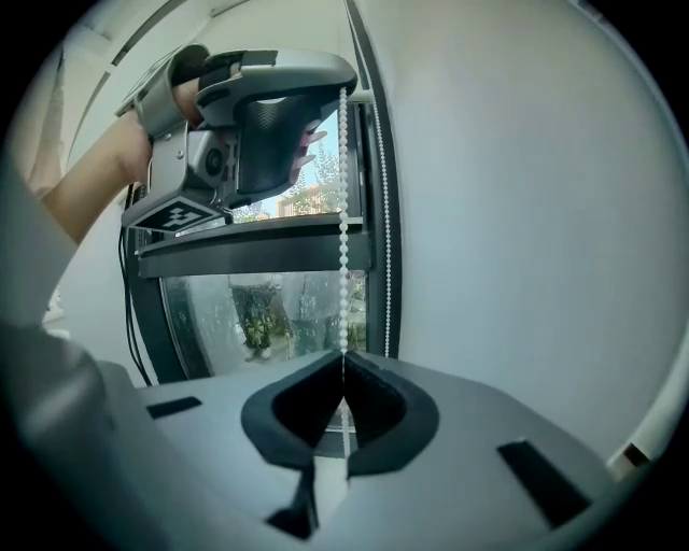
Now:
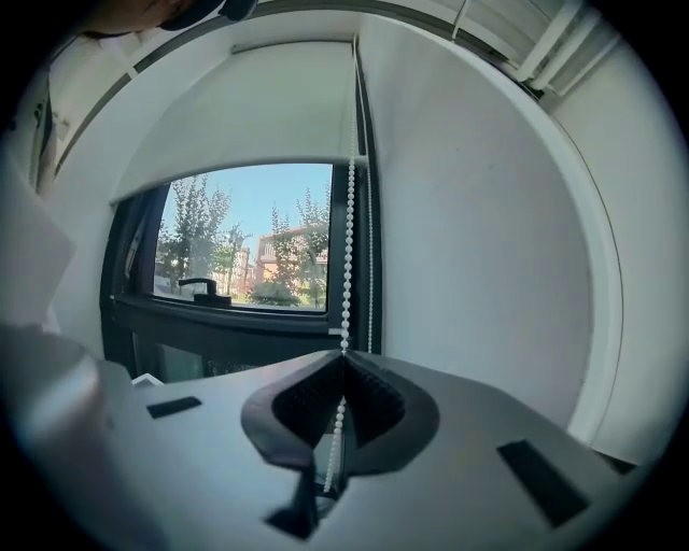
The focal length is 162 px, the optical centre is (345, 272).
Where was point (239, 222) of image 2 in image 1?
hidden
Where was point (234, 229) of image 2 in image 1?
hidden
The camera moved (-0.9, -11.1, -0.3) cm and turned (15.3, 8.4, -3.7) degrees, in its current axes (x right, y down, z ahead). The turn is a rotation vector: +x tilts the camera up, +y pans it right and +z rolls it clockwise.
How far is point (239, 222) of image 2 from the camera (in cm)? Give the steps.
Same point in image 1: hidden, so can't triangulate
Estimated depth: about 36.9 cm
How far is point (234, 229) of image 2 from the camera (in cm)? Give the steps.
Same point in image 1: hidden, so can't triangulate
Estimated depth: about 36.7 cm
